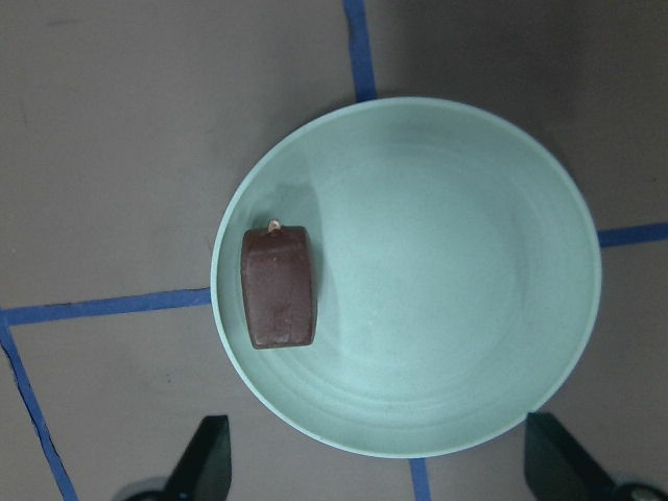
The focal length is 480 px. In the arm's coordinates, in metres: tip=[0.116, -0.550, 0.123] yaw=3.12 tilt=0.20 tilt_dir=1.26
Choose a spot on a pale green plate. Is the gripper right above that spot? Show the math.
Pale green plate: pixel (453, 235)
Going straight down, the gripper lands at: (370, 294)
Error right in the image: about 0.044 m
Error up in the image: about 0.035 m
Image right, in the arm's axes = (cos(yaw), sin(yaw)) = (cos(3.12), sin(3.12)) = (-1.000, 0.022)
Image up, in the arm's axes = (-sin(yaw), cos(yaw)) = (-0.022, -1.000)
Move = error right * image right + error up * image up = 0.044 * (-1.000, 0.022) + 0.035 * (-0.022, -1.000) = (-0.045, -0.034) m
Target = tip + move = (0.116, -0.550) + (-0.045, -0.034) = (0.071, -0.584) m
Length of the move = sqrt((-0.045)^2 + (-0.034)^2) = 0.056 m
Lined up (within 0.02 m)? 0.056 >= 0.02, so no
